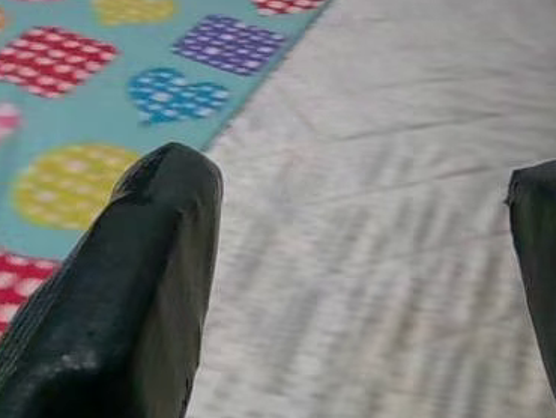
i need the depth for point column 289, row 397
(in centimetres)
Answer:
approximately 50.3 centimetres
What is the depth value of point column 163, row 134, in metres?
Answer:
approximately 0.718 metres
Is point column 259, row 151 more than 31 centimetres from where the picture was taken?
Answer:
yes
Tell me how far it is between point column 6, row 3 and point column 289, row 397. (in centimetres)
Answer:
approximately 70.9 centimetres
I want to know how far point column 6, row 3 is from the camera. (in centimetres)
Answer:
approximately 88.4 centimetres
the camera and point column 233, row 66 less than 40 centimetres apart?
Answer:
no
